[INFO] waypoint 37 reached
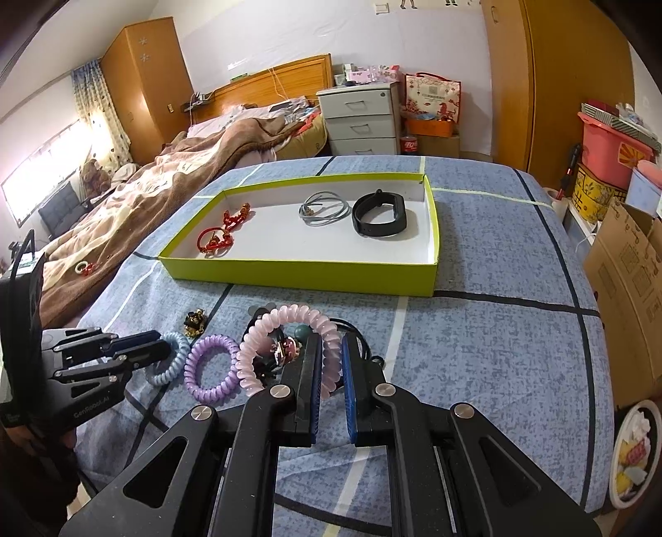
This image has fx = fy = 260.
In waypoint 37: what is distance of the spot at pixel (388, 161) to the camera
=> About 35.8 centimetres.
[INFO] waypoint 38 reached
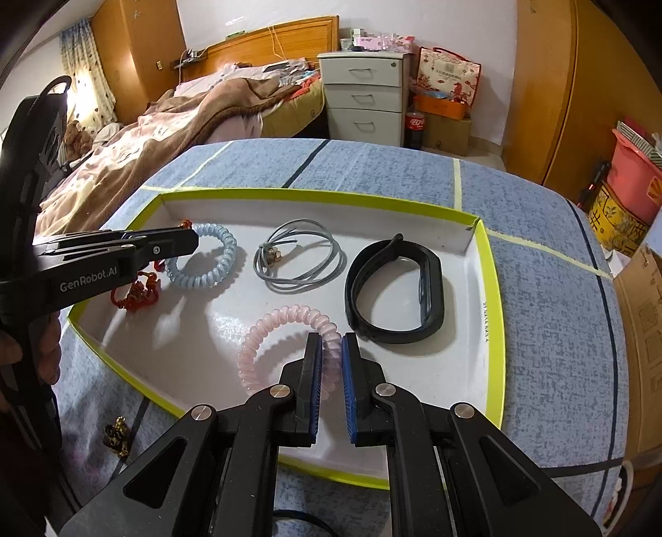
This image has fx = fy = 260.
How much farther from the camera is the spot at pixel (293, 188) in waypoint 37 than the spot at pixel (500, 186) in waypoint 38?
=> 10.1 centimetres.
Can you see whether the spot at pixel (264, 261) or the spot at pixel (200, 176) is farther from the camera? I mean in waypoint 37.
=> The spot at pixel (200, 176).
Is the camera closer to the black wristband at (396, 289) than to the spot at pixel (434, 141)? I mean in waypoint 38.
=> Yes.
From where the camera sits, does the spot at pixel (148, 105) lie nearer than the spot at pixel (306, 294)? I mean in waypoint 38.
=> No.
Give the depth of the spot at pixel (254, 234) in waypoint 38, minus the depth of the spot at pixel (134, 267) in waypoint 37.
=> -10.6 centimetres.
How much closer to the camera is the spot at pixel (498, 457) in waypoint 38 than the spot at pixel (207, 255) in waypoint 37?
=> 23.1 centimetres.
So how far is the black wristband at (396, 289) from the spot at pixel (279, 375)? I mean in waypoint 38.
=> About 8.3 centimetres.
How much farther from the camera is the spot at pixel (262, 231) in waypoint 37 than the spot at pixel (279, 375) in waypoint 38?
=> 16.0 centimetres.
